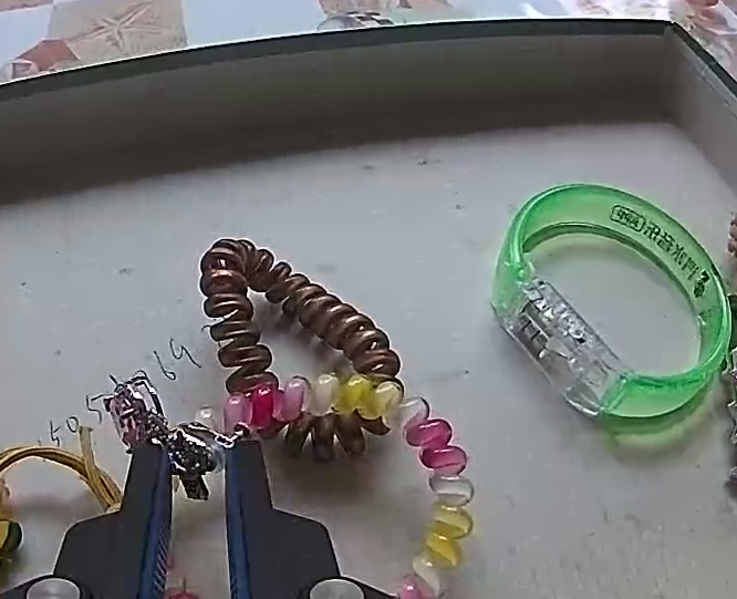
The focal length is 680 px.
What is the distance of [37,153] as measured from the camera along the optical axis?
0.646 ft

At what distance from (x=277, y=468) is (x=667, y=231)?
0.14 metres

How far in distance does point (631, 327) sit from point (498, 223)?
5.3 centimetres

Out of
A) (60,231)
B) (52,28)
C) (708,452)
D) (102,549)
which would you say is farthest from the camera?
(52,28)

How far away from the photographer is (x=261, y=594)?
82 millimetres

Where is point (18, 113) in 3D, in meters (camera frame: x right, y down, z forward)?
(-0.108, -0.060, 0.189)

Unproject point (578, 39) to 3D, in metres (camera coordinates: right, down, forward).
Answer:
(0.084, -0.097, 0.241)

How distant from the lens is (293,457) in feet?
0.51

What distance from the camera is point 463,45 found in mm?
228

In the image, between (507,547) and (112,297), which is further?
(112,297)

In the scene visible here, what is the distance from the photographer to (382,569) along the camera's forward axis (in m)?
0.14

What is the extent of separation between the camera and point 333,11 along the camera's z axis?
0.29m

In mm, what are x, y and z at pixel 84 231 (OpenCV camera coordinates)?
(-85, -21, 193)

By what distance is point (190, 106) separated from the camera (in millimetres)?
208

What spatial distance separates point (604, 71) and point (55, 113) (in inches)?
8.04

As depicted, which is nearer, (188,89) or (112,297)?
(112,297)

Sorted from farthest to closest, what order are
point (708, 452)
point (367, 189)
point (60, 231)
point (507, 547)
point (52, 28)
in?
point (52, 28) > point (367, 189) > point (60, 231) > point (708, 452) > point (507, 547)

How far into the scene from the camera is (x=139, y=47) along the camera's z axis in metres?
0.27

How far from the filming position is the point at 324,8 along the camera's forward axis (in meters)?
0.30

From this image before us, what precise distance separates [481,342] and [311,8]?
7.48 inches

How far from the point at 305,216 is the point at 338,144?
3.6cm

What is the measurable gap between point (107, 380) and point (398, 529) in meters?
0.08

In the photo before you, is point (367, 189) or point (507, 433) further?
point (367, 189)
